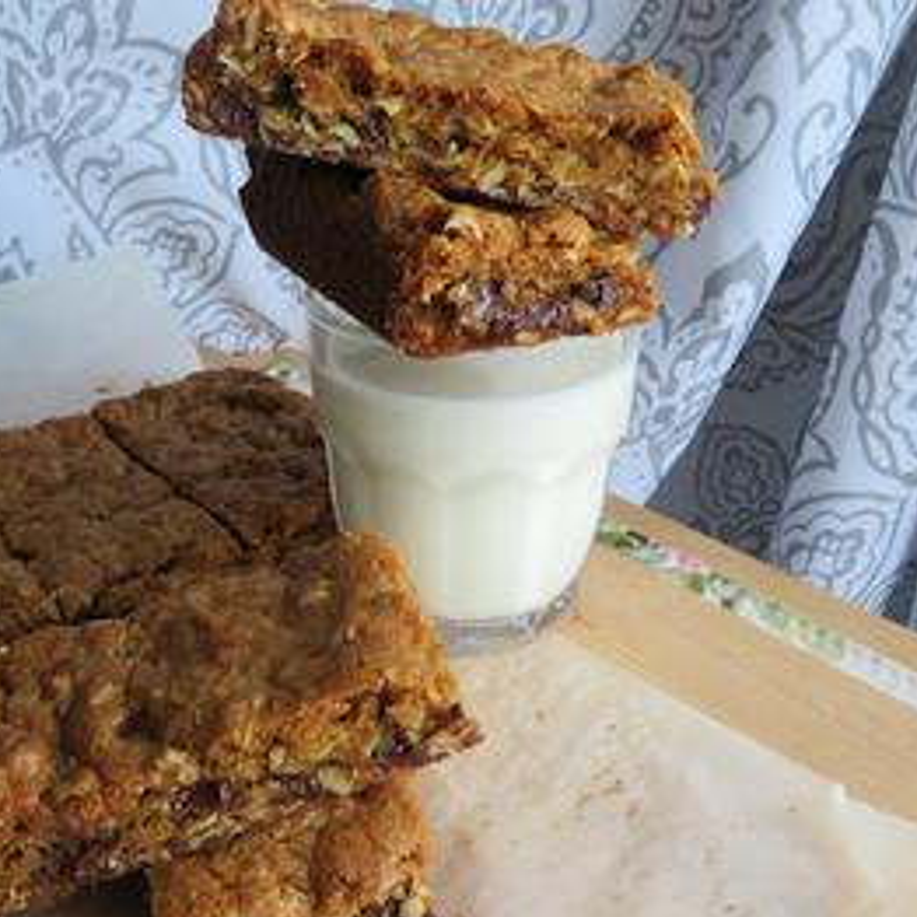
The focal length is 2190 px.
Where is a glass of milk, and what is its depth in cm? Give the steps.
Pixel: (474, 467)
Edge pixels: (309, 306), (579, 568)
Size in pixels = √((579 − 309)² + (568 − 306)²) = 376 px
Physical size ≈ 9.0 cm
Distance from the camera = focal length × physical size / size in pixels = 2190 × 9.0 / 376 = 52.4 cm
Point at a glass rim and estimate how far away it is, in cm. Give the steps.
Pixel: (369, 334)
Edge pixels: (309, 320), (638, 351)
Size in pixels = √((638 − 309)² + (351 − 320)²) = 330 px
Physical size ≈ 8.0 cm
Distance from the camera = focal length × physical size / size in pixels = 2190 × 8.0 / 330 = 53.1 cm
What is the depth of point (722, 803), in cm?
48.0
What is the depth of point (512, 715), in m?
0.515
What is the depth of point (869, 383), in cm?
66.2
